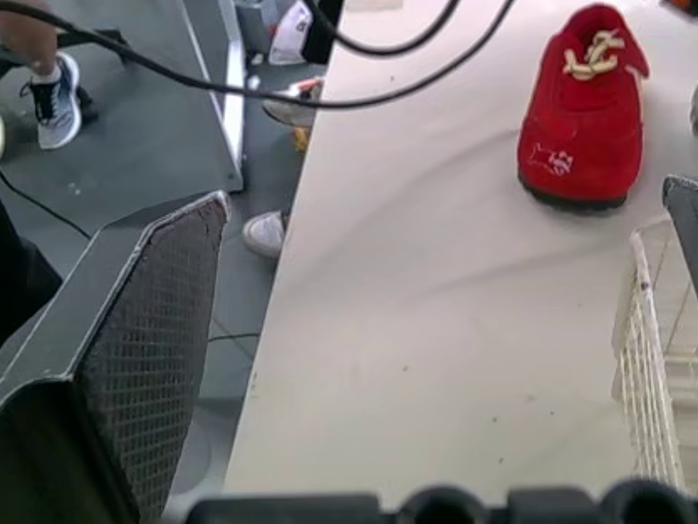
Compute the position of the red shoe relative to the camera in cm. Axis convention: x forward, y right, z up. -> (38.1, 10.1, 2.3)
